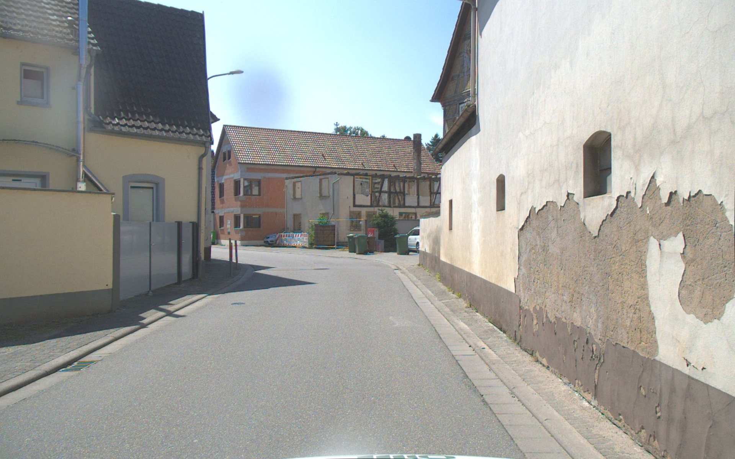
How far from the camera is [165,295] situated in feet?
46.0

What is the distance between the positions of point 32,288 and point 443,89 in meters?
18.0

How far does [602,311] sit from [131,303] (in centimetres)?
1028

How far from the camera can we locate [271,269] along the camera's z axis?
21.6 meters

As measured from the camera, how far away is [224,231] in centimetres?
5854

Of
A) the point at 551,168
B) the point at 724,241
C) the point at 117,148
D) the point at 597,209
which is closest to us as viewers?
the point at 724,241

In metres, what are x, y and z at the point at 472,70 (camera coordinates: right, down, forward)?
(1.72, -2.56, 10.67)

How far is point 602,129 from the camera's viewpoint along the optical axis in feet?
16.2

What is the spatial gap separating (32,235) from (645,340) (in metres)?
9.53

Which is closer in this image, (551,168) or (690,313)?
(690,313)

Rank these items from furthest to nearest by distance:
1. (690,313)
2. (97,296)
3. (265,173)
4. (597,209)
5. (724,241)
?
(265,173)
(97,296)
(597,209)
(690,313)
(724,241)

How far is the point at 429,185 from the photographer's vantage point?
50.8m

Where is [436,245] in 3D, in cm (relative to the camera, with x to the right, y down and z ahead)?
(200, 58, 1947)

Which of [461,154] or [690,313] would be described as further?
[461,154]

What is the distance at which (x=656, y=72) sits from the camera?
400cm

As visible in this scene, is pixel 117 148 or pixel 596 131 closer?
pixel 596 131

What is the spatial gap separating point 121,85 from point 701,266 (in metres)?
17.5

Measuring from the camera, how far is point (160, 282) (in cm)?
1477

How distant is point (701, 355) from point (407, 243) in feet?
102

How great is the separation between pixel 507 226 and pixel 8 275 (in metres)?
7.79

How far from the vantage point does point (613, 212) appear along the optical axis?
4742mm

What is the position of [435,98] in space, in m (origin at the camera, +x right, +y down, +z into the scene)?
(2.53, -4.94, 25.13)

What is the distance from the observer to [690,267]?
11.8ft
